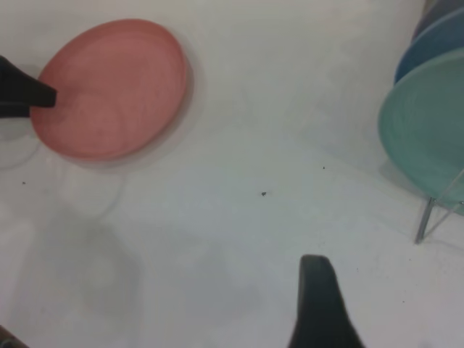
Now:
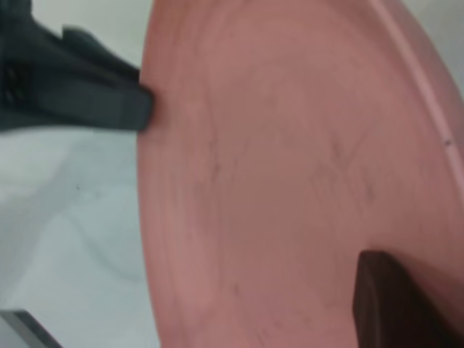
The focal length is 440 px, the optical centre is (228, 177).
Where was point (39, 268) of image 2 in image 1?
out of view
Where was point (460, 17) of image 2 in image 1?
[356, 82]
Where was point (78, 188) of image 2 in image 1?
[23, 188]
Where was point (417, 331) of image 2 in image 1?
on the gripper
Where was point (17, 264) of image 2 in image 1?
out of view
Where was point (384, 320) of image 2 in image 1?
on the gripper
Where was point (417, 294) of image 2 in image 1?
on the gripper
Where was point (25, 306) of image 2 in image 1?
out of view
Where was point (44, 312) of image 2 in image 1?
out of view
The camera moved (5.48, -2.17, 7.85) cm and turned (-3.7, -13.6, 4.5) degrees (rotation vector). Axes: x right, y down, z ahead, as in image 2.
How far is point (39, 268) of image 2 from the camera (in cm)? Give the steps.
Match in image 1: out of view, so can't triangulate
Depth ≈ 47.6 cm
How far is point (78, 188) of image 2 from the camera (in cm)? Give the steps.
Match in image 1: (23, 188)
Lens distortion: small
With the camera's turn undone = (23, 188) rotated by (3.7, 13.6, -4.5) degrees = (140, 171)
Disparity in x = 140 - 78 = 62 px
Pixels from centre = 140 - 228 = -88 px
Depth = (focal length · move right - pixels from centre · move ahead) / disparity = (440 · 5.48 - (-88) · 7.85) / 62 = (2411.2 - (-690.8)) / 62 = 3102 / 62 = 50.0 cm
